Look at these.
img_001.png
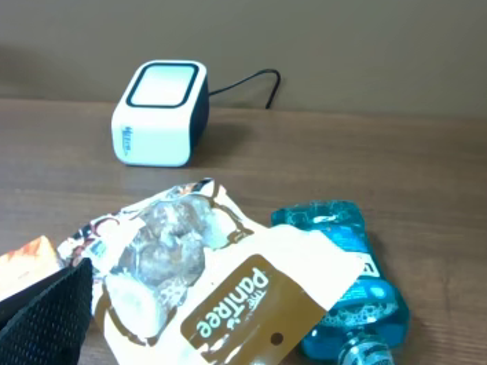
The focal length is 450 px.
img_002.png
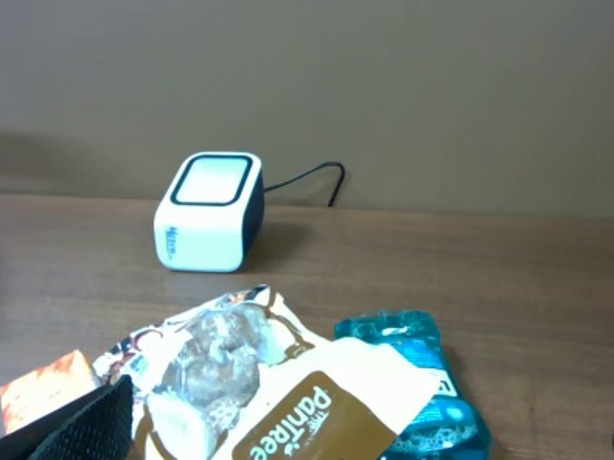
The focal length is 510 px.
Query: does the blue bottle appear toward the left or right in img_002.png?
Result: right
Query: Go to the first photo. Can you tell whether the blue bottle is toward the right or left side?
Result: right
